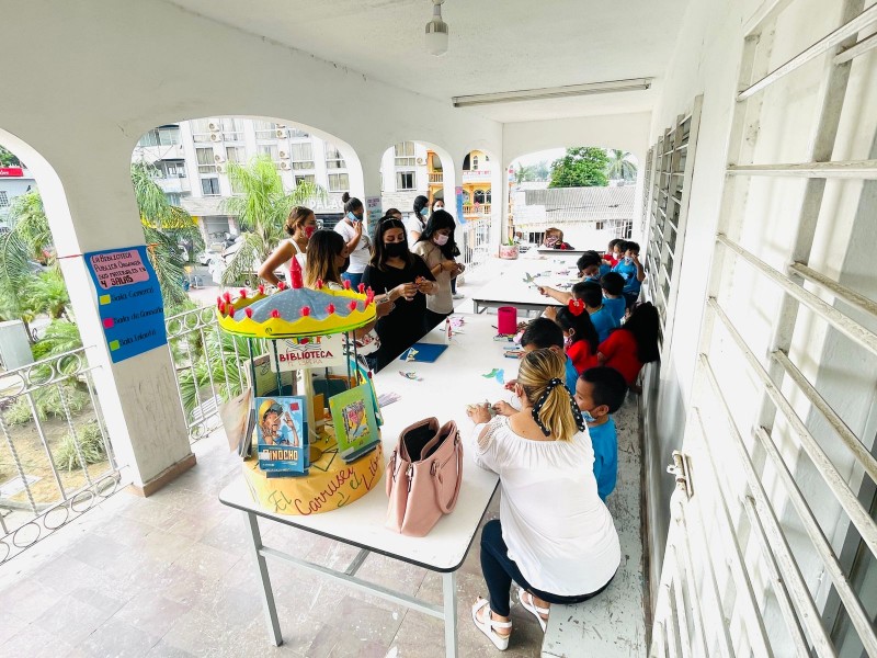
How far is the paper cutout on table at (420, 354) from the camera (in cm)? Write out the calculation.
Edges: (399, 358), (447, 345)
Physical size ≈ 30.2 cm
Size in pixels = sqrt((447 - 399)^2 + (358 - 345)^2) = 50 px
Focal length ≈ 460 px
Distance = focal length * physical size / size in pixels = 460 * 30.2 / 50 = 277.8 cm
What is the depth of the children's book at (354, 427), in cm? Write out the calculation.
Edges: (349, 388), (362, 456)
Physical size ≈ 21.8 cm
Size in pixels = sqrt((362 - 349)^2 + (456 - 388)^2) = 69 px
Distance = focal length * physical size / size in pixels = 460 * 21.8 / 69 = 145.3 cm
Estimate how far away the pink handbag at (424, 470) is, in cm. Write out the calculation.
Edges: (428, 417), (422, 537)
Physical size ≈ 34.9 cm
Size in pixels = sqrt((428 - 422)^2 + (537 - 417)^2) = 120 px
Distance = focal length * physical size / size in pixels = 460 * 34.9 / 120 = 133.8 cm
